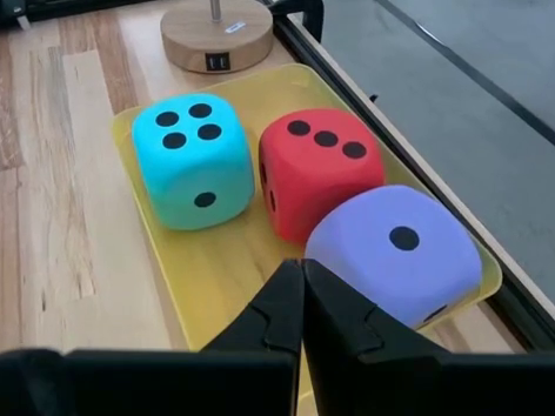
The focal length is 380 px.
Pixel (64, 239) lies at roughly thirty-one centimetres from the camera.
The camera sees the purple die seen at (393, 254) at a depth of twenty-two centimetres.
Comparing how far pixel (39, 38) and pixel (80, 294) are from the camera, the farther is pixel (39, 38).
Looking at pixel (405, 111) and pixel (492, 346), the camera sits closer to pixel (492, 346).
